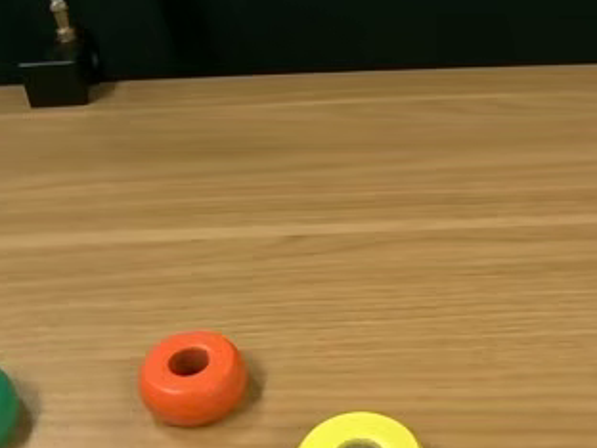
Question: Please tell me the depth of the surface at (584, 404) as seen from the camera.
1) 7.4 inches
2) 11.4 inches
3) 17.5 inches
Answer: 2) 11.4 inches

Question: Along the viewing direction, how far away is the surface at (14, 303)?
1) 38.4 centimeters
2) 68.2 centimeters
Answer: 1) 38.4 centimeters

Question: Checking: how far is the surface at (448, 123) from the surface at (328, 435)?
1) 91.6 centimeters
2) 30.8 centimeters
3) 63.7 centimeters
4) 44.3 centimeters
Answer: 2) 30.8 centimeters

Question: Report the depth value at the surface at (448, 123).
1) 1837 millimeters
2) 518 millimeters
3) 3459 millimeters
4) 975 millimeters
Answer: 2) 518 millimeters

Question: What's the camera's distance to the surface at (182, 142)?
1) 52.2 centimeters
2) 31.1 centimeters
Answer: 1) 52.2 centimeters

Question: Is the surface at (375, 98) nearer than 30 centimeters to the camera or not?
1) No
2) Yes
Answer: 1) No

